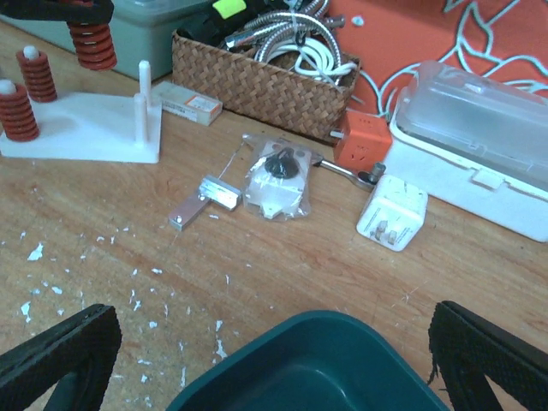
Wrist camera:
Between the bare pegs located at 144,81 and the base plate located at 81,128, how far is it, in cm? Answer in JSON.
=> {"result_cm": 9.4}
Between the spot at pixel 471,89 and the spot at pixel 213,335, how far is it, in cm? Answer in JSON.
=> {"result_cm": 40.3}
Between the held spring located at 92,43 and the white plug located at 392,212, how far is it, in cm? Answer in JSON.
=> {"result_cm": 30.8}
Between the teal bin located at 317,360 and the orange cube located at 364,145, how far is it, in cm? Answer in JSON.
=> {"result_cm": 28.3}
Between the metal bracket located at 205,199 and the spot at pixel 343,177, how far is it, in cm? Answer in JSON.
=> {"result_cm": 19.7}
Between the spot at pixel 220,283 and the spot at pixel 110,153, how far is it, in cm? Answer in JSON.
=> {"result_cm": 19.9}
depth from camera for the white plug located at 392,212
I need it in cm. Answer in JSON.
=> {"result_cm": 34.4}
